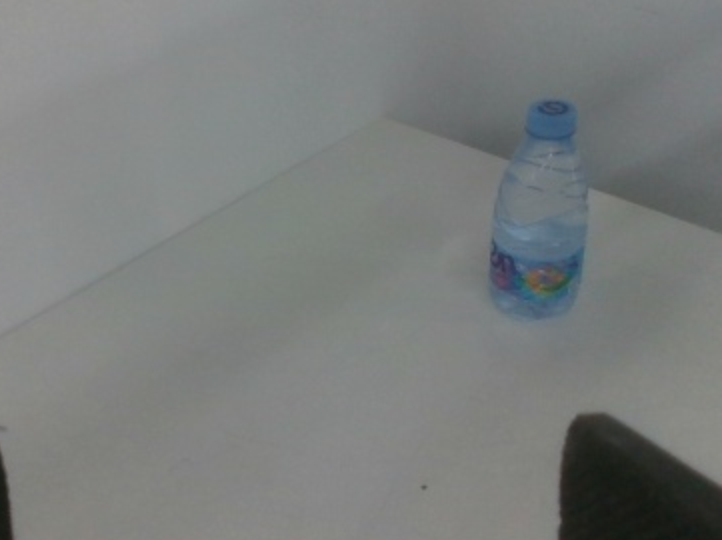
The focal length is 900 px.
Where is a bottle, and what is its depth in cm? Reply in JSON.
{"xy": [541, 209], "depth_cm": 61.1}
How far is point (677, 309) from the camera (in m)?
0.65
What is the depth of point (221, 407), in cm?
63.0
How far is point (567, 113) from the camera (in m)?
0.58
